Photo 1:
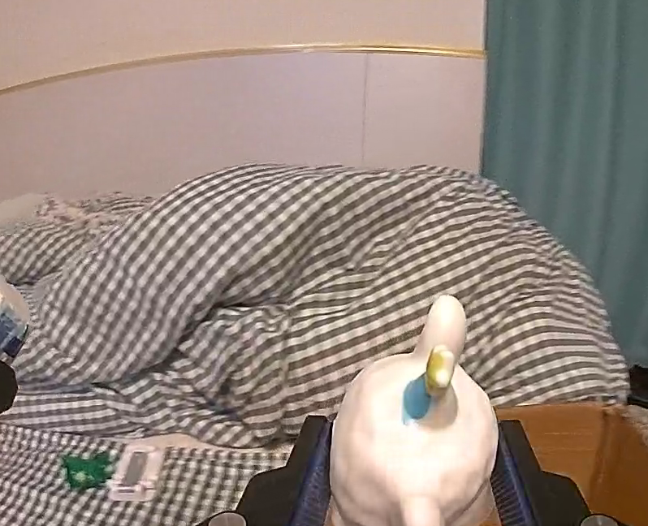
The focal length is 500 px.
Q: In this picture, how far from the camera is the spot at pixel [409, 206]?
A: 679 mm.
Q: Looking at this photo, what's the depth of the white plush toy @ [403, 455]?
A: 92 mm.
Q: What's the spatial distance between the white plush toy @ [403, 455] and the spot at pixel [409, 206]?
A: 606 mm.
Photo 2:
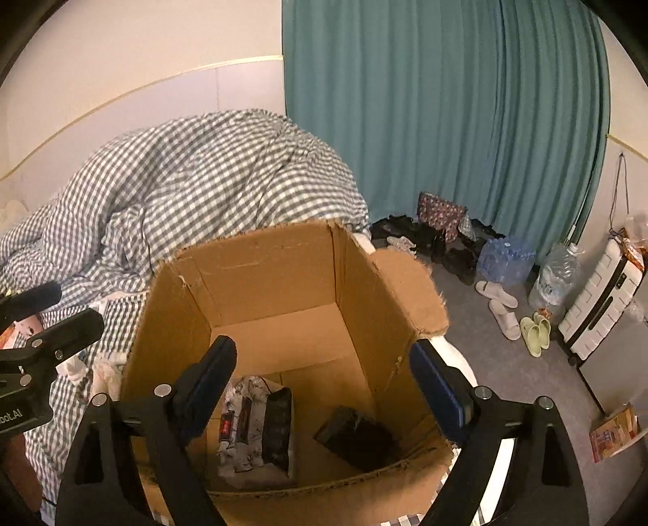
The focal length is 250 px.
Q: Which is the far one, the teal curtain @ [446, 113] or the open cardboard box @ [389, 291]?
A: The teal curtain.
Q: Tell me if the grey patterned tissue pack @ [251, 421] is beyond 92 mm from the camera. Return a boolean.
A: True
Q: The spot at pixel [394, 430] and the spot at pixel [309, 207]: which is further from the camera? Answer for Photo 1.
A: The spot at pixel [309, 207].
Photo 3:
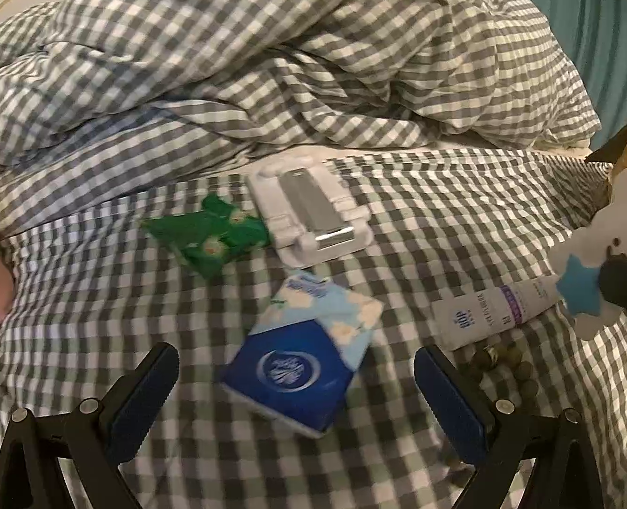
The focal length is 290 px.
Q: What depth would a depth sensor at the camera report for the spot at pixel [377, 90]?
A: 239 mm.
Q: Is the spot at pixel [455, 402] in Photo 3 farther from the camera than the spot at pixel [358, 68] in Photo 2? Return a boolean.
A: False
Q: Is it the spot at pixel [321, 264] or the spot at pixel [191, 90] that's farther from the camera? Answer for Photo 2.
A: The spot at pixel [191, 90].
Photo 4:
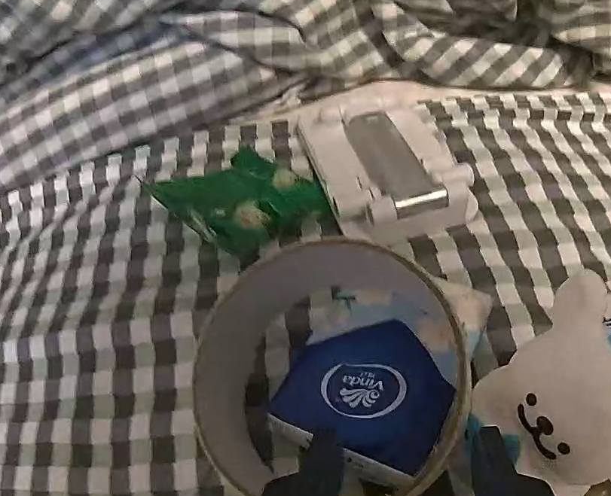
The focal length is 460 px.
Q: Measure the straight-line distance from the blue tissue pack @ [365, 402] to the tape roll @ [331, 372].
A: 15 mm.
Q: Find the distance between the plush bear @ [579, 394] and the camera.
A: 91 mm.
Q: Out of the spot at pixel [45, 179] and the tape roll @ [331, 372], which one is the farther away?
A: The spot at pixel [45, 179].
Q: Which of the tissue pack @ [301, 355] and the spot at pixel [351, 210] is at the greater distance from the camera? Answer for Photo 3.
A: The spot at pixel [351, 210].
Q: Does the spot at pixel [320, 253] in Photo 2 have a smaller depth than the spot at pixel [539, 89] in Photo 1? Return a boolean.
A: True
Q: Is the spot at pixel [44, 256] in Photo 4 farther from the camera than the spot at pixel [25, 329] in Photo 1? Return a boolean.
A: True
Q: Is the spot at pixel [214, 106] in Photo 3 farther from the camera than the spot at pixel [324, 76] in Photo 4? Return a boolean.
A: False
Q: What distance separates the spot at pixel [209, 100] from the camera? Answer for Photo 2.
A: 916 mm.
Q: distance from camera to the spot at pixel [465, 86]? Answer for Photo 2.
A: 1150 mm.
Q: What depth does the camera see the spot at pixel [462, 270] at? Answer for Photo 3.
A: 175 mm.
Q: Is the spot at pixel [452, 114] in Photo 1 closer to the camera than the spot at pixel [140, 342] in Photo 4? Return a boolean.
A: False
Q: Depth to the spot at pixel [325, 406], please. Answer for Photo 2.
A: 268 mm.
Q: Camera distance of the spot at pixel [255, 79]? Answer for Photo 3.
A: 213 mm.
